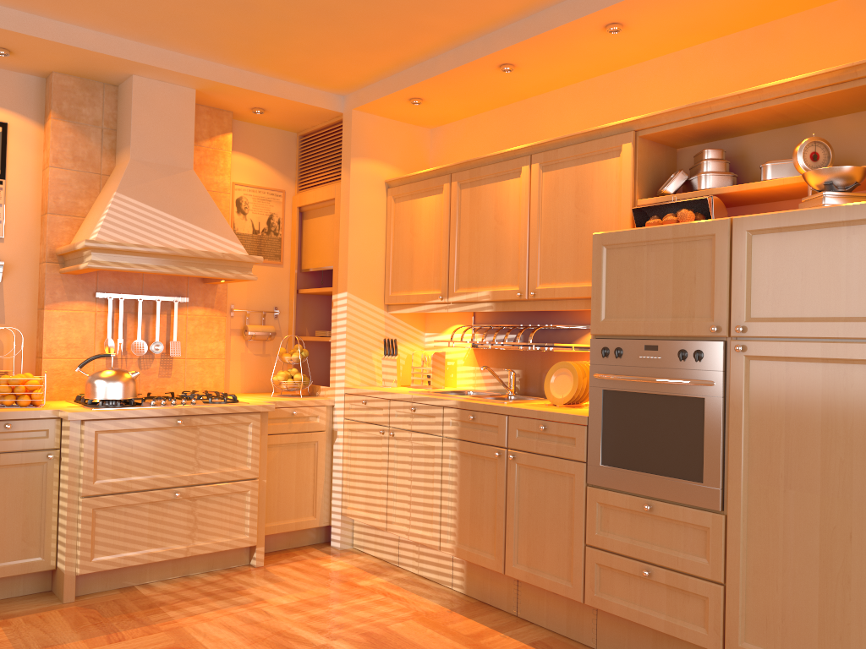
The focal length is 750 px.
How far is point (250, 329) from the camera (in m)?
4.69
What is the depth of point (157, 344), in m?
4.21
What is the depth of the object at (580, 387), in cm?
345.9
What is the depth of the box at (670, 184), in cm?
319.7
